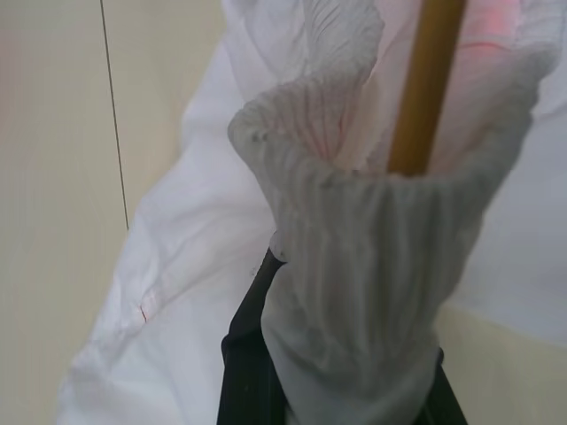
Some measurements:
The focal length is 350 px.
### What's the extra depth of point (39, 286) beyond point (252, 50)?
Point (39, 286) sits 0.144 m further back.

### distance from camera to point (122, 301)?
Somewhere near 0.212 m.

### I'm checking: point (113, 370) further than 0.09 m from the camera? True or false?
true

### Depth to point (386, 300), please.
0.072 m, roughly.

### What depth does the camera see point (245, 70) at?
It's roughly 0.165 m from the lens.

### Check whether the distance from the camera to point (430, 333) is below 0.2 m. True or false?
true

